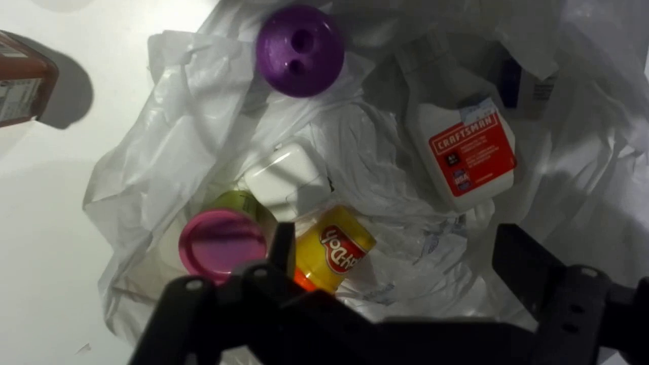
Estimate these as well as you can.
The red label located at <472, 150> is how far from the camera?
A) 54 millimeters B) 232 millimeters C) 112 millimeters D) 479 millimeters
B) 232 millimeters
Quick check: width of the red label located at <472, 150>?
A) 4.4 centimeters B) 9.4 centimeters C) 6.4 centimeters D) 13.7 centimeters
A) 4.4 centimeters
